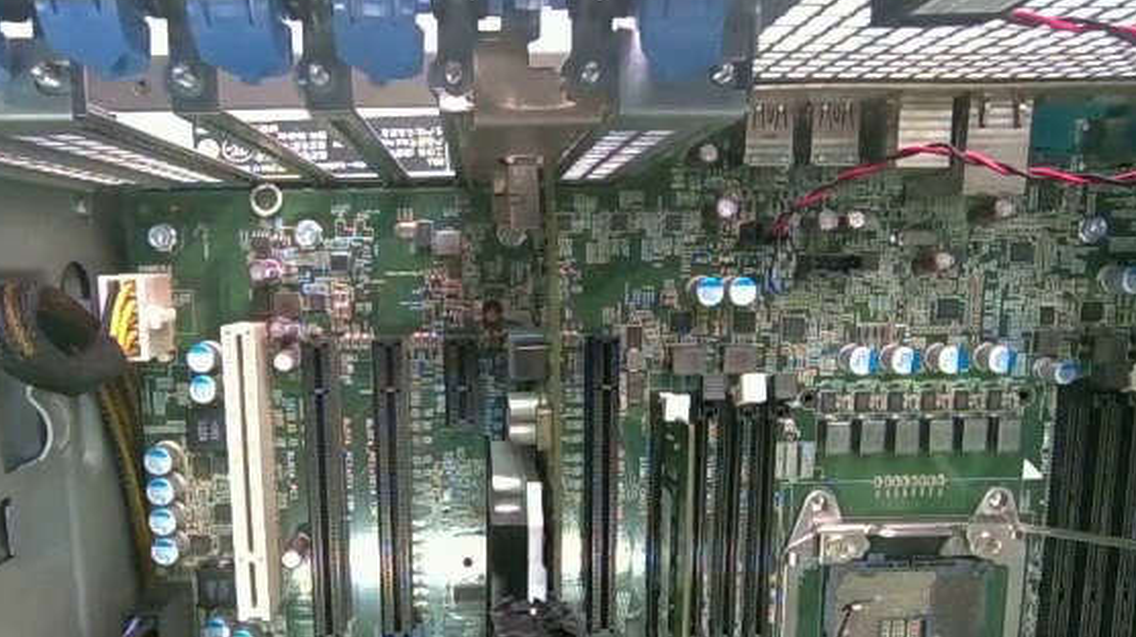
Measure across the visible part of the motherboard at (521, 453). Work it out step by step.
True size ≈ 27.2 cm
Opposite edges: (148, 438), (1051, 475)
Size in pixels = √((1051 − 148)² + (475 − 438)²) = 904 px
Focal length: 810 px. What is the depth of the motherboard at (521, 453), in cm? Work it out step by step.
Depth = focal length × true size ÷ size in pixels = 810 × 27.2 ÷ 904 = 24.4 cm
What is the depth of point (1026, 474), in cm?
24.3
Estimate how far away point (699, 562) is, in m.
0.24
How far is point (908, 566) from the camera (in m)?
0.24
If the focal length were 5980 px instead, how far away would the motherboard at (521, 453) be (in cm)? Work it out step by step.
Depth = focal length × true size ÷ size in pixels = 5980 × 27.2 ÷ 904 = 179.9 cm
